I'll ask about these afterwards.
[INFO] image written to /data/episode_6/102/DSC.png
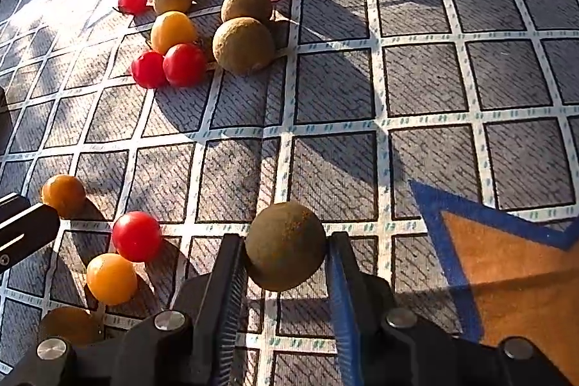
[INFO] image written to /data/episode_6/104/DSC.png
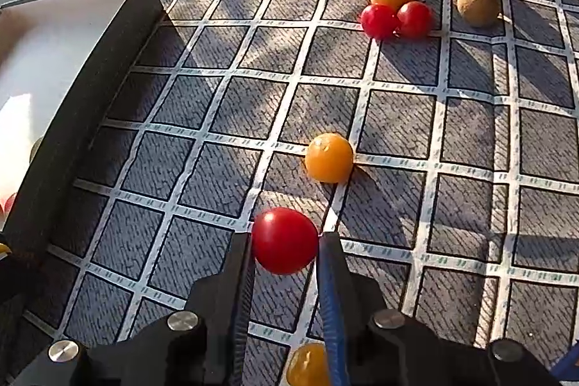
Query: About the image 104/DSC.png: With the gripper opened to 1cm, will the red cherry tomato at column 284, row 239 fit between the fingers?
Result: no
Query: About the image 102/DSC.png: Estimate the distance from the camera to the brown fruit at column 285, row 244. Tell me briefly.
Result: Approximately 10.8cm.
